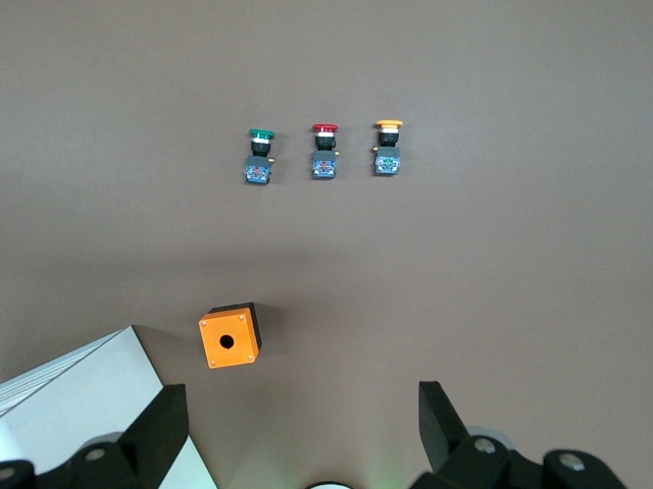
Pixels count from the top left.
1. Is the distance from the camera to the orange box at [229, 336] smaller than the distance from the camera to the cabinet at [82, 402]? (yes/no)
No
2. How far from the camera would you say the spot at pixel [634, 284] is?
About 0.624 m
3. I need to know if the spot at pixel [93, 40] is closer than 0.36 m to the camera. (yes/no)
No
